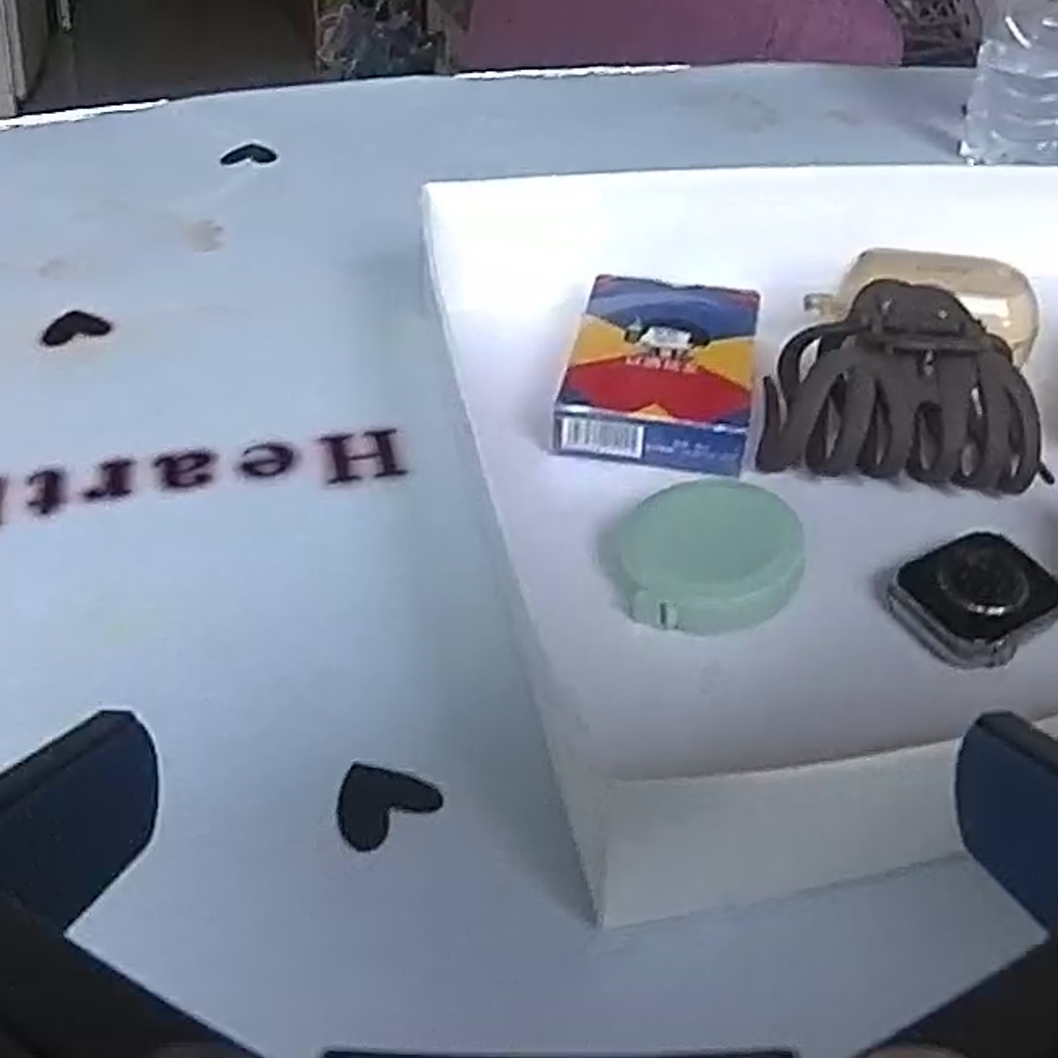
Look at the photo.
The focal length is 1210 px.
The way the white tray located at (716, 820) must go, vertically in the frame, to land at the red-blue-yellow card box located at (661, 374) is up.
toward the red-blue-yellow card box located at (661, 374), the camera-relative depth direction for the white tray located at (716, 820): farther
